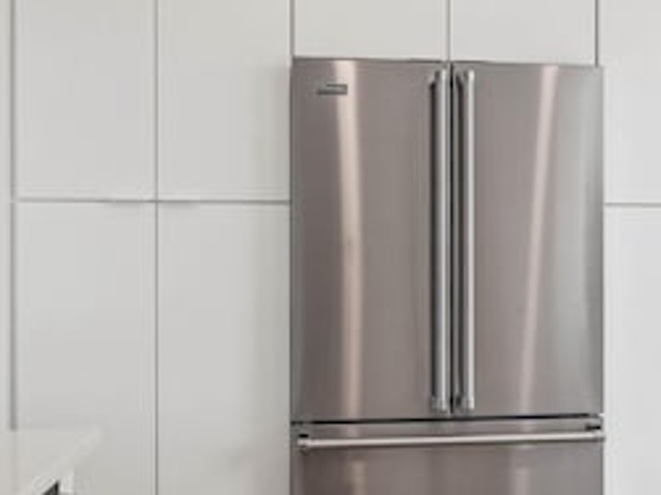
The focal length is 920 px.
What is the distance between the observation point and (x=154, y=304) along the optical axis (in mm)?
2727

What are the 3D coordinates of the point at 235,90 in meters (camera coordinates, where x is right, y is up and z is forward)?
(-0.26, 0.46, 2.74)

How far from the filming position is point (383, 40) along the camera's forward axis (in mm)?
2747

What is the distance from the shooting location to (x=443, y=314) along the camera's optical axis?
2.55 metres

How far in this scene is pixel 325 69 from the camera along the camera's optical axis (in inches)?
101

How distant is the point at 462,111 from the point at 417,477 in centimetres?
105

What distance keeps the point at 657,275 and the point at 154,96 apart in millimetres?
1602

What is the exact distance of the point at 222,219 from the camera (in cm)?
273

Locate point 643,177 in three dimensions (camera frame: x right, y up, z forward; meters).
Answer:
(0.98, 0.22, 2.76)

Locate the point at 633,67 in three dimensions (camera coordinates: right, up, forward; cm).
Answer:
(94, 56, 275)

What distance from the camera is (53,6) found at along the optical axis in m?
2.73

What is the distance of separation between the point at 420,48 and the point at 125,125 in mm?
885

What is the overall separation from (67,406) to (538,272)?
1395 mm

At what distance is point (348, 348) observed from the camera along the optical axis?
258 cm

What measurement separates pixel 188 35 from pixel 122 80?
23cm

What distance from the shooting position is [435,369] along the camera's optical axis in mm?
2564

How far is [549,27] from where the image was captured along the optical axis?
9.02ft

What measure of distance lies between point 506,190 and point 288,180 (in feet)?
2.10
